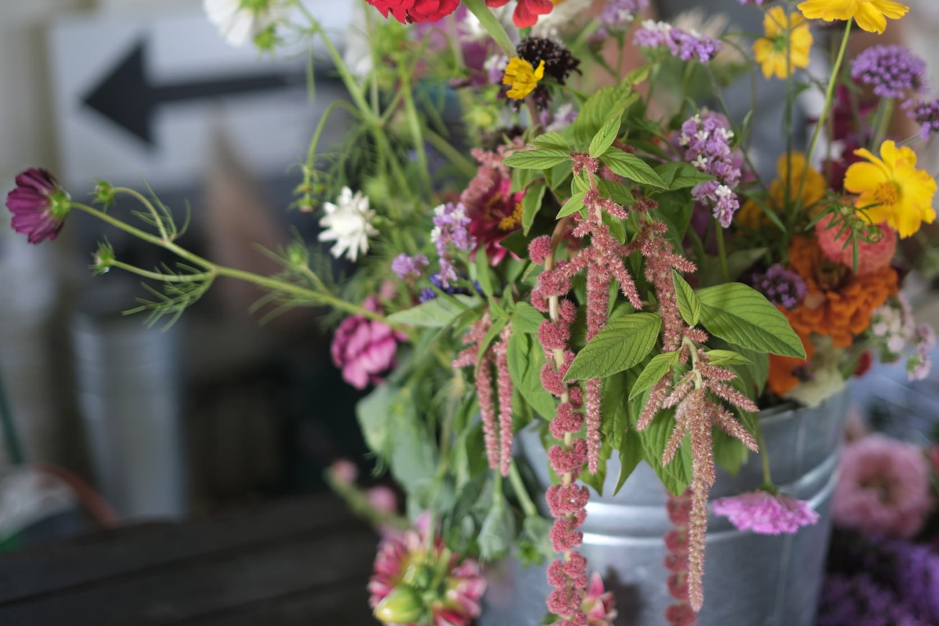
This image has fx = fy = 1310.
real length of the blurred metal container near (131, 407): 0.36 m
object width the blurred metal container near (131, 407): 0.16 m
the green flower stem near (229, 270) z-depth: 0.88 m
